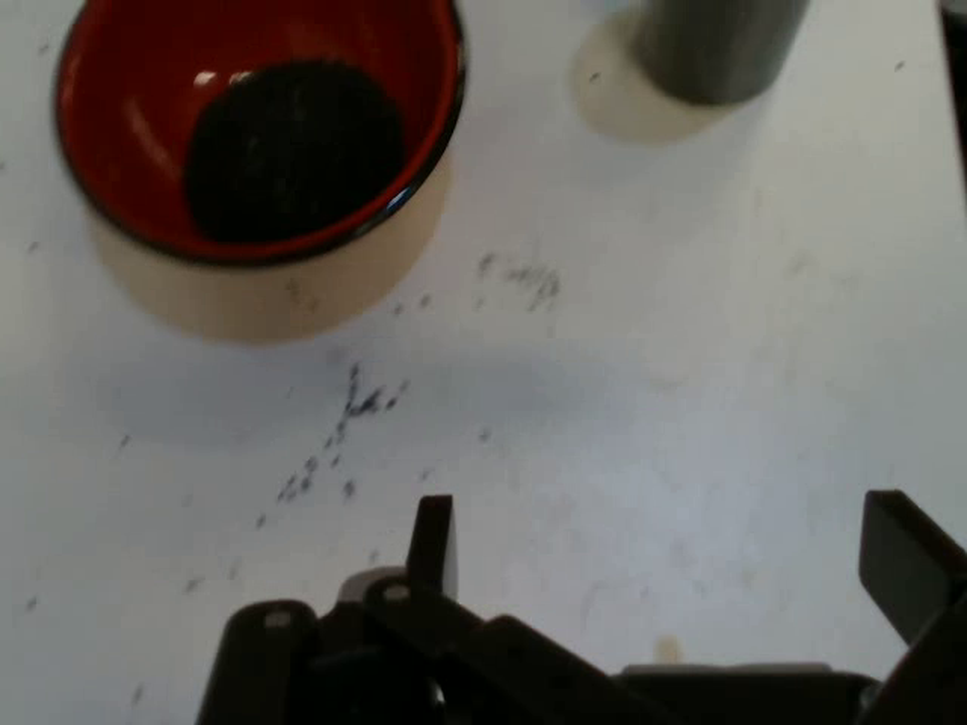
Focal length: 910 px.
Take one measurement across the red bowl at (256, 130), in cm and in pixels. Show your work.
Physical size ≈ 14.3 cm
Edges: (59, 132), (452, 132)
Size in the image = 452 - 59 = 393 px
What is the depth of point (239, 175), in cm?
38.9
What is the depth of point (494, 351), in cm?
36.4
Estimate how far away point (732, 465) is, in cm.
34.4
